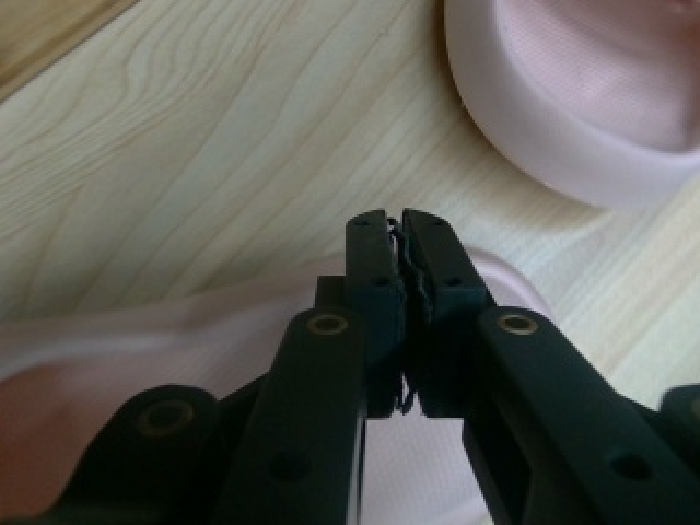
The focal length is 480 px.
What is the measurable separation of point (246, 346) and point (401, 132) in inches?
3.70

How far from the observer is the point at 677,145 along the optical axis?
0.148m

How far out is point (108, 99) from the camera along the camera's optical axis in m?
0.164

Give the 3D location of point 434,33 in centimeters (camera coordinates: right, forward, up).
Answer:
(3.2, 18.1, 8.8)

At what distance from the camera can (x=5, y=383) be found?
0.139 m

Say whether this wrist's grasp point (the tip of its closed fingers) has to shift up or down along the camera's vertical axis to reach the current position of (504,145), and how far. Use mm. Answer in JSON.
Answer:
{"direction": "up", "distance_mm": 35}

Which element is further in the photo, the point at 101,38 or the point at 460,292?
the point at 101,38

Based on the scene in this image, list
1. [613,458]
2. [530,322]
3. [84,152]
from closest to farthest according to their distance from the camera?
[613,458]
[530,322]
[84,152]

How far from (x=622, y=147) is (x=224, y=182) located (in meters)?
0.127

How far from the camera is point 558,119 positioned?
14.2 centimetres

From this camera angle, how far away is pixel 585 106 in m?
0.158

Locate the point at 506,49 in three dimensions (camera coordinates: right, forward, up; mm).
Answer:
(49, 147, 67)

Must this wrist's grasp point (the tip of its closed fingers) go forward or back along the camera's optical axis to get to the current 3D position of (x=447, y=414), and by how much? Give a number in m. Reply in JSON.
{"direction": "back", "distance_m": 0.018}

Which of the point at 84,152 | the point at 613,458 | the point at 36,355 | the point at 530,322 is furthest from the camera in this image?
the point at 84,152

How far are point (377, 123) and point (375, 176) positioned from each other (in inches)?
0.78

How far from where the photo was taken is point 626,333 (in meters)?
0.175

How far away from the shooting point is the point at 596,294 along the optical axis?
6.91 inches

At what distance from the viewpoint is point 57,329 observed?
0.480 ft

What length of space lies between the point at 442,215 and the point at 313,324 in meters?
0.105

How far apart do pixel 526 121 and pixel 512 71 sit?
1.6cm

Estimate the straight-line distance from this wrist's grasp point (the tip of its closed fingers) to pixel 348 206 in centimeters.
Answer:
6.4

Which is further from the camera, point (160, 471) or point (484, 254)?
point (484, 254)

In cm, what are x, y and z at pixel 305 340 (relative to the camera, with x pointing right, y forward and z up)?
(-0.7, 7.4, -1.2)

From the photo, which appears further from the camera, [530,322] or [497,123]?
[497,123]

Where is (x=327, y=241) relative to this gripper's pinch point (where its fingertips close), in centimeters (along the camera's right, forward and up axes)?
(-1.5, 5.9, 0.3)

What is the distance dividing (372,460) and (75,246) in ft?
0.399

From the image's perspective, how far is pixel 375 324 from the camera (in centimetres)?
8.6
